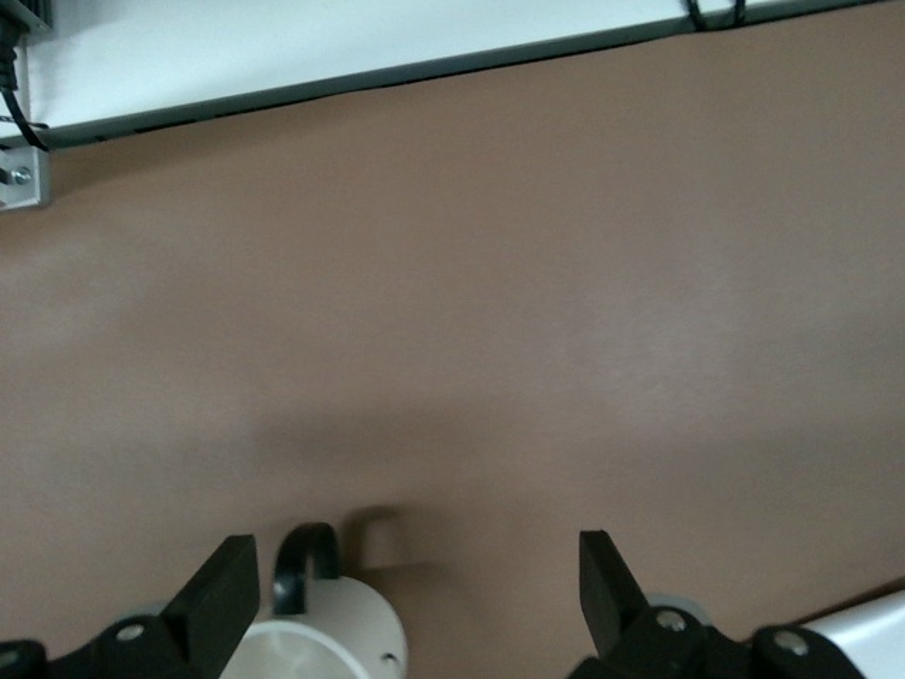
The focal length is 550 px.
**How much reach is still needed along the approach axis to get level with the mug at [331, 628]?
1. 0.018 m 2. 0.080 m 3. 0.038 m 4. 0.009 m**
2

**Move the jaws to point at the mug at [331, 628]: how far each way?
1. 0.046 m to the left; 0.083 m up 2. 0.046 m to the left; 0.083 m down 3. 0.046 m to the right; 0.083 m up 4. 0.046 m to the right; 0.083 m down**
2

